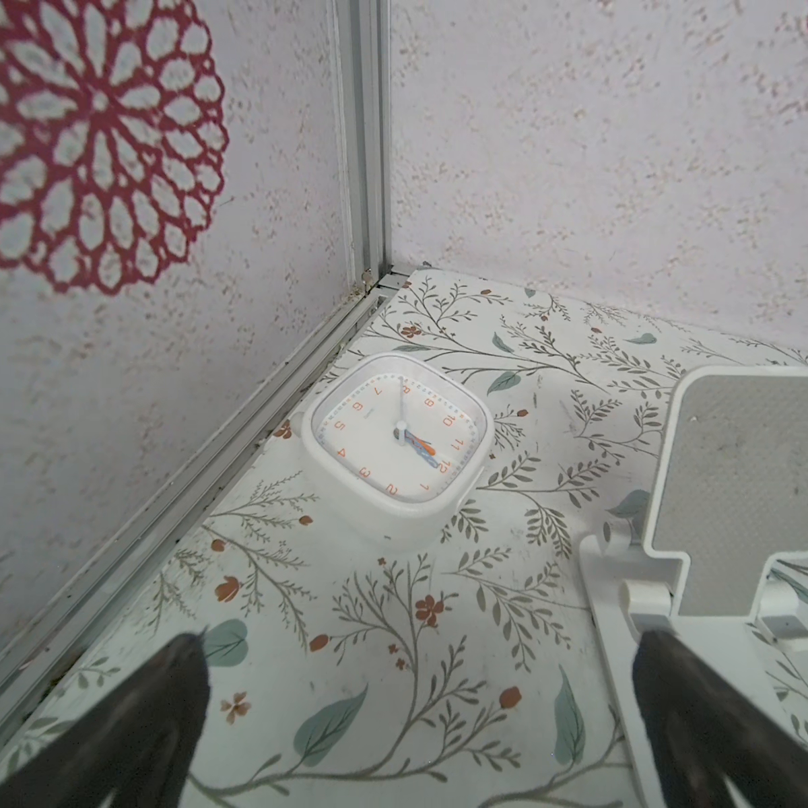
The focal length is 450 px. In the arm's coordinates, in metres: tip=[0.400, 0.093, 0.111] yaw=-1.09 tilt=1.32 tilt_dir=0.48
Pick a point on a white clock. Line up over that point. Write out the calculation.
White clock: pixel (398, 447)
Spot straight below the gripper: (433, 779)
Offset right in the image: about -0.019 m
Offset up in the image: about 0.123 m
Image right, in the arm's axes = (cos(yaw), sin(yaw)) = (cos(-1.09), sin(-1.09)) = (0.462, -0.887)
Image up, in the arm's axes = (-sin(yaw), cos(yaw)) = (0.887, 0.462)
Move = offset right * image right + offset up * image up = -0.019 * (0.462, -0.887) + 0.123 * (0.887, 0.462) = (0.100, 0.074) m
Goal = tip + move = (0.400, 0.093) + (0.100, 0.074) = (0.500, 0.167) m
Length of the move = sqrt(0.100^2 + 0.074^2) = 0.124 m
Lined up before the move (within 0.02 m)? 0.124 >= 0.02, so no
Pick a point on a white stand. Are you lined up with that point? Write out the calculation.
White stand: pixel (752, 481)
Spot straight below the gripper: (433, 779)
Offset right in the image: about 0.106 m
Offset up in the image: about 0.059 m
Image right, in the arm's axes = (cos(yaw), sin(yaw)) = (cos(-1.09), sin(-1.09)) = (0.462, -0.887)
Image up, in the arm's axes = (-sin(yaw), cos(yaw)) = (0.887, 0.462)
Move = offset right * image right + offset up * image up = 0.106 * (0.462, -0.887) + 0.059 * (0.887, 0.462) = (0.101, -0.067) m
Goal = tip + move = (0.400, 0.093) + (0.101, -0.067) = (0.501, 0.026) m
Length of the move = sqrt(0.101^2 + (-0.067)^2) = 0.121 m
Lined up (within 0.02 m)? 0.121 >= 0.02, so no
